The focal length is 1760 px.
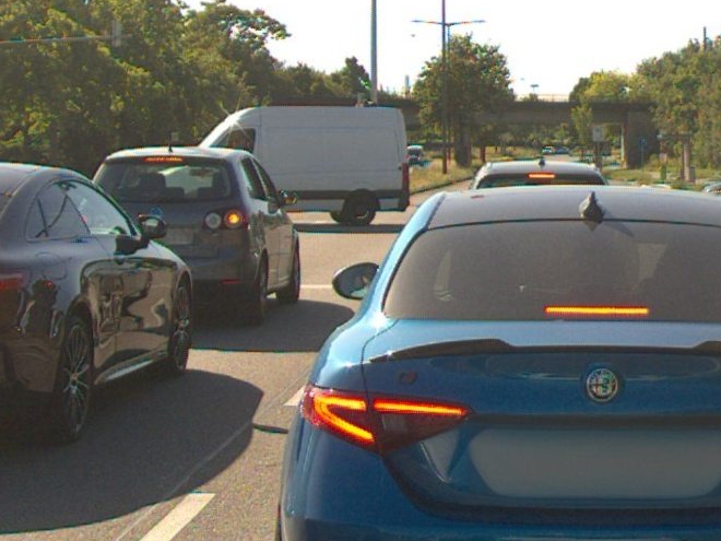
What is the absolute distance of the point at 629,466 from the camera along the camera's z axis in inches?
179

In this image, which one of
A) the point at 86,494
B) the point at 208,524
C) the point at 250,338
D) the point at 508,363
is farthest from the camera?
the point at 250,338

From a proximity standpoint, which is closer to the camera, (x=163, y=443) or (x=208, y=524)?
(x=208, y=524)

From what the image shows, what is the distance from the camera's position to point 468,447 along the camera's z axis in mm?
4626

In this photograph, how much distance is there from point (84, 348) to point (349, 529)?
5.27 meters

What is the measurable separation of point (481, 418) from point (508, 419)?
94 millimetres

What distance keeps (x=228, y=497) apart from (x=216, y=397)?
3410 millimetres

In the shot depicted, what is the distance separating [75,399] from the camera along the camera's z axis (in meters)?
9.68

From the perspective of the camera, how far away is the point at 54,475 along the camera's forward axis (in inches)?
349

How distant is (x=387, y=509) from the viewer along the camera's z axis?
15.1ft

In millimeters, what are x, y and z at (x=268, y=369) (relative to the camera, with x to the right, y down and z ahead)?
(-649, 683, 13002)

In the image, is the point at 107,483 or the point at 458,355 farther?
the point at 107,483

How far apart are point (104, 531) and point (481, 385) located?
10.8ft

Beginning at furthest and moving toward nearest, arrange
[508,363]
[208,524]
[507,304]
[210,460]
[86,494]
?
[210,460] → [86,494] → [208,524] → [507,304] → [508,363]

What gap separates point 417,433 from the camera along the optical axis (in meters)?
4.68

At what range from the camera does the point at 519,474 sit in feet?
14.6

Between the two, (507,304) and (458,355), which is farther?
(507,304)

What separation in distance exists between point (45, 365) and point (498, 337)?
16.0 ft

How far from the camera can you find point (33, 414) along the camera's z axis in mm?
9370

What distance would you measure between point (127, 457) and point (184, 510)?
4.78ft

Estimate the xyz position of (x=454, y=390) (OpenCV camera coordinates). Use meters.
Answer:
(0.24, 0.29, 4.59)

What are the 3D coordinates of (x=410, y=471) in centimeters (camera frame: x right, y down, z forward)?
(13, 50, 467)

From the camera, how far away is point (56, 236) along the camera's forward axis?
10.1 metres
